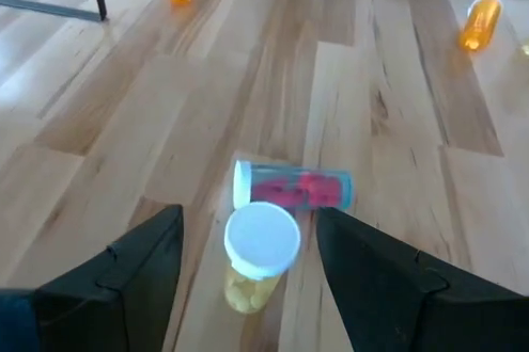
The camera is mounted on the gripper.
Gripper needs to go left or right to reach the pink-filled bottle near (296, 188)?
a. right
b. left
Answer: a
Suppose you drive the end effector forward by 3 cm. Would you still come up short of the pink-filled bottle near (296, 188)?
a. No
b. Yes
Answer: b
For the gripper to line up with the yellow medicine bottle near (257, 255), what vertical move in the tool frame is needed (centimetres)?
Answer: down by 1.4 cm
Tell me the distance between the camera and the yellow medicine bottle near (257, 255).
a. 6.6 cm
b. 11.7 cm
Answer: b
